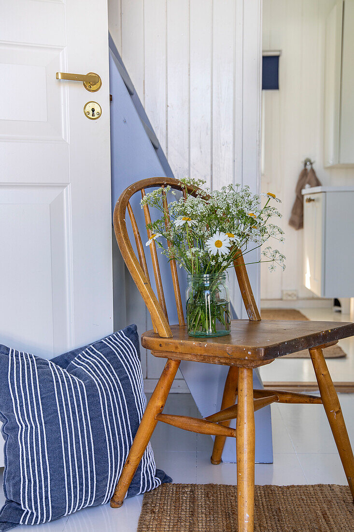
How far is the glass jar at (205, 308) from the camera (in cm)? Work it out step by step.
Edges: (208, 273), (208, 337)
Real size ≈ 15.0 cm
Size in the image = 337 − 273 = 64 px
Focal length ≈ 470 px
Depth = focal length × real size / size in the image = 470 × 15.0 / 64 = 110.2 cm
